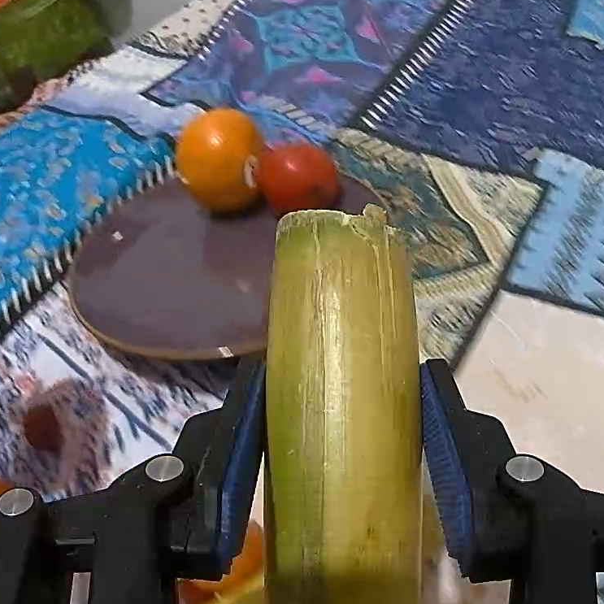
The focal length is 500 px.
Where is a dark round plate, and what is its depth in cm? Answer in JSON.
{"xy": [170, 280], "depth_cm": 28.8}
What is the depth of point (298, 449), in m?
0.094
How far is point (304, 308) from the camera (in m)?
0.110
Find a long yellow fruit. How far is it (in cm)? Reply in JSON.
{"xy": [341, 493], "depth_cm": 8.7}
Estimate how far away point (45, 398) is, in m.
0.243
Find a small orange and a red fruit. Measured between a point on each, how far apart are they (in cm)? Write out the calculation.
Small orange: pixel (219, 145), depth ≈ 30.6 cm
Red fruit: pixel (296, 174), depth ≈ 30.3 cm
Offset in the image plane ≈ 5.3 cm
Depth offset = 30.6 - 30.3 = 0.3 cm
Total distance = √(offset in the image plane² + depth offset²) = √(5.3² + 0.3²) = 5.3 cm
